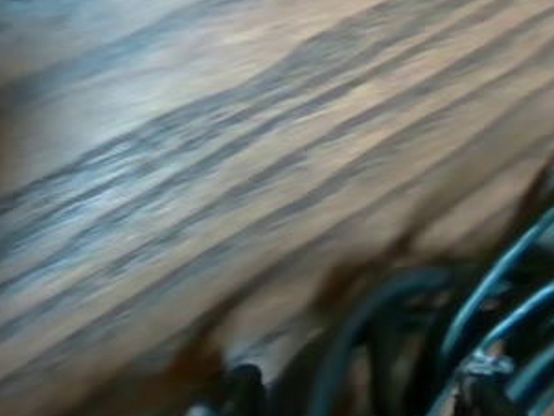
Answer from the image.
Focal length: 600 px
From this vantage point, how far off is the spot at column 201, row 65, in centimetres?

About 9.2cm.

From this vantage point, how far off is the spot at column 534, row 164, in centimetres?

About 13.3cm.

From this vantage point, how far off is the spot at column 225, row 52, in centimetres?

About 9.3cm.

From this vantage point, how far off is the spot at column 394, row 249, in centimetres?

About 11.7cm.

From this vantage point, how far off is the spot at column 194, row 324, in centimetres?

About 9.9cm.

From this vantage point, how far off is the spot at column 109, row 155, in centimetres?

About 8.8cm.

